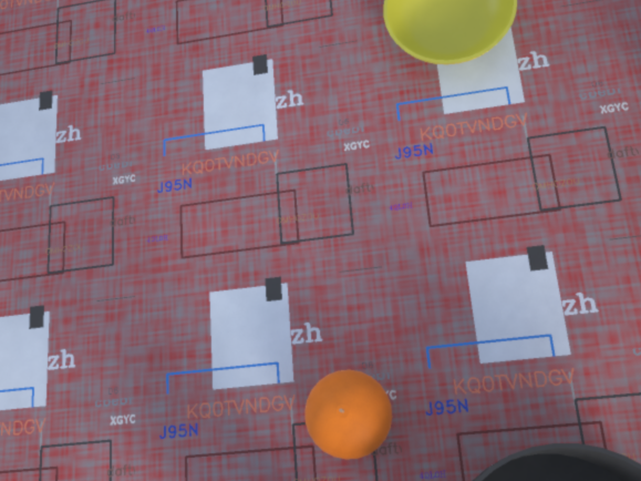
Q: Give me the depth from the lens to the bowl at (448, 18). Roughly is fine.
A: The depth is 68 centimeters.
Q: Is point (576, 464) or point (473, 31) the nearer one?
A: Looks like point (576, 464).
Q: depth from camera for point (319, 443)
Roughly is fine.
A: It's about 54 centimeters away.
